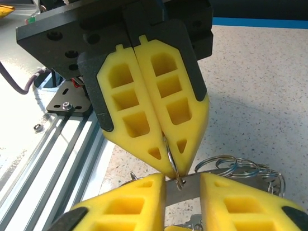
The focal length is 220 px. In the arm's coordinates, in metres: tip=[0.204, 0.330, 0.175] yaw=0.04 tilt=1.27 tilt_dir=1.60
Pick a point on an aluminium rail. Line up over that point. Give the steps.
Aluminium rail: at (51, 151)
Where the gripper would land: (181, 201)
Offset right in the image ≈ -0.171 m
Offset up in the image ≈ 0.125 m
Image right, in the arm's axes = (cos(yaw), sin(yaw)) = (cos(0.04), sin(0.04)) = (0.999, 0.040)
Image up, in the arm's axes = (-sin(yaw), cos(yaw)) = (-0.040, 0.999)
Move = offset right · image right + offset up · image up = -0.171 · (0.999, 0.040) + 0.125 · (-0.040, 0.999) = (-0.176, 0.118) m
New position = tip + move = (0.204, 0.330) + (-0.176, 0.118) = (0.028, 0.448) m
Length of the move = √((-0.176)² + 0.118²) = 0.212 m
Already lined up (within 0.02 m)? 0.212 ≥ 0.02, so no
